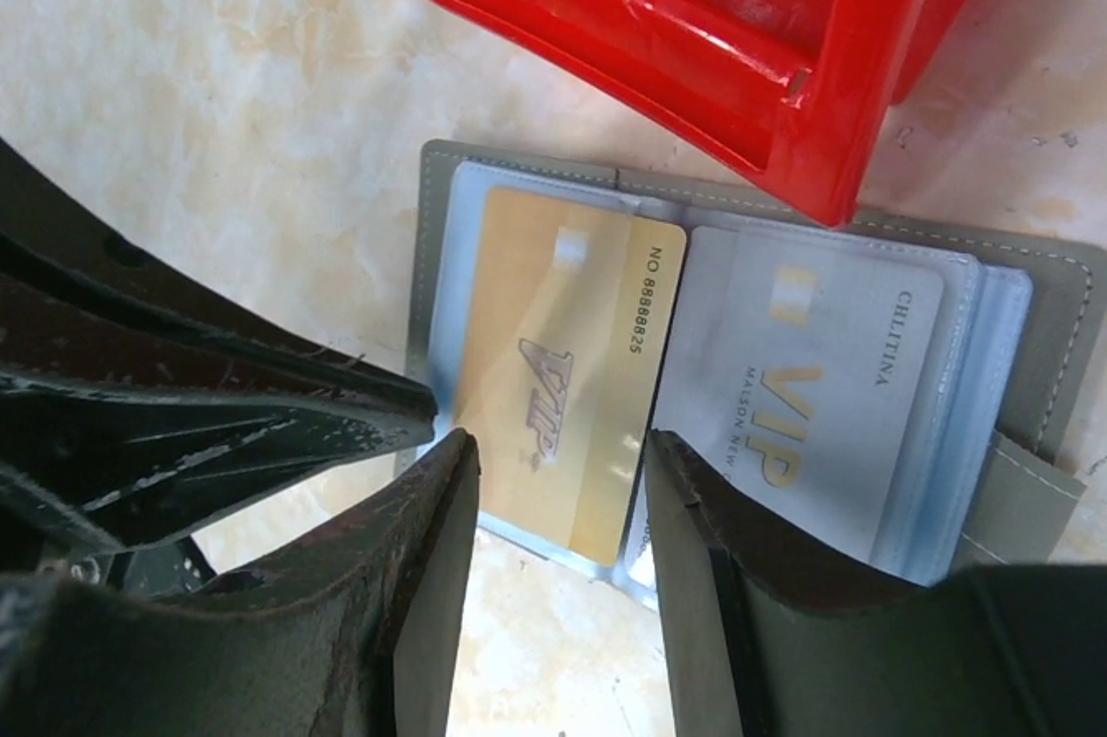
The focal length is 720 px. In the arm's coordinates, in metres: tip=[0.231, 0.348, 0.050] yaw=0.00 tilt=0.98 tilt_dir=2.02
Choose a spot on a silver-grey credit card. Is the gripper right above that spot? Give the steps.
Silver-grey credit card: pixel (804, 315)
Spot straight below the gripper: (621, 429)
Error right in the image ≈ 0.043 m
Error up in the image ≈ 0.026 m
Image right, in the arm's axes = (cos(yaw), sin(yaw)) = (cos(0.00), sin(0.00)) = (1.000, 0.000)
Image up, in the arm's axes = (-sin(yaw), cos(yaw)) = (0.000, 1.000)
Move = error right · image right + error up · image up = 0.043 · (1.000, 0.000) + 0.026 · (0.000, 1.000) = (0.043, 0.026) m
Goal = tip + move = (0.231, 0.348) + (0.043, 0.026) = (0.274, 0.374) m
Length of the move = √(0.043² + 0.026²) = 0.050 m
Lined up (within 0.02 m)? 0.050 ≥ 0.02, so no
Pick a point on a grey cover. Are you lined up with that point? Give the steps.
Grey cover: pixel (1029, 492)
Spot straight below the gripper: (621, 429)
Error right in the image ≈ 0.083 m
Error up in the image ≈ -0.006 m
Image right, in the arm's axes = (cos(yaw), sin(yaw)) = (cos(0.00), sin(0.00)) = (1.000, 0.000)
Image up, in the arm's axes = (-sin(yaw), cos(yaw)) = (0.000, 1.000)
Move = error right · image right + error up · image up = 0.083 · (1.000, 0.000) + (-0.006) · (0.000, 1.000) = (0.083, -0.006) m
Goal = tip + move = (0.231, 0.348) + (0.083, -0.006) = (0.314, 0.342) m
Length of the move = √(0.083² + (-0.006)²) = 0.083 m
Lined up (within 0.02 m)? 0.083 ≥ 0.02, so no
